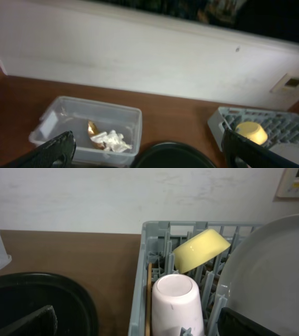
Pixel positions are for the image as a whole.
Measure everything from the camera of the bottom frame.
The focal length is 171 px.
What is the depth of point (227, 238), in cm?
43.3
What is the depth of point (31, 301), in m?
0.34
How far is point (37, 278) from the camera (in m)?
0.39
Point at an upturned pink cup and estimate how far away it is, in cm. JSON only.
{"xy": [176, 305], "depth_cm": 19.9}
